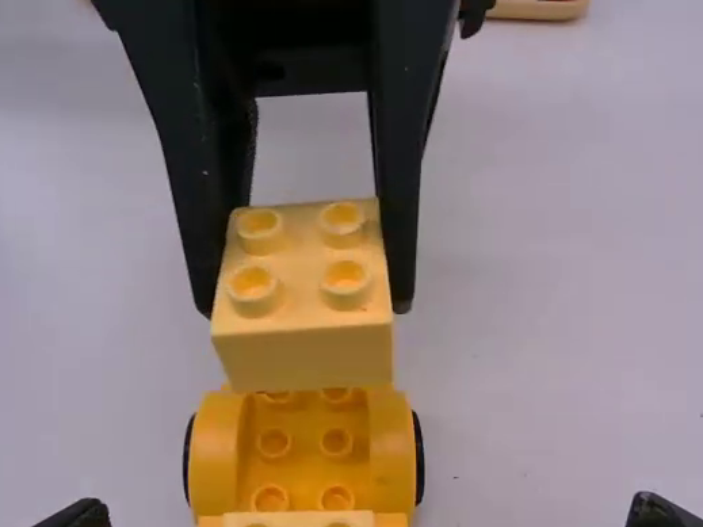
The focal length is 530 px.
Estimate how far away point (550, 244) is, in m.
0.23
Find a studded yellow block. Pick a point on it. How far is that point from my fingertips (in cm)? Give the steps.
Where the fingertips would meet: at (367, 526), depth ≈ 9.5 cm
Studded yellow block: at (302, 304), depth ≈ 9.4 cm
Ahead = object depth - fingertip depth = 9.4 - 9.5 = -0.1 cm
Right of the fingertips ≈ -1.1 cm
Down from the fingertips ≈ -4.0 cm
Distance = sqrt(ahead^2 + right^2 + down^2) = sqrt((-0.1)^2 + (-1.1)^2 + (-4.0)^2) = 4.1 cm
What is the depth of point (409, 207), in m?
0.10
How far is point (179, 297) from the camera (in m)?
0.20
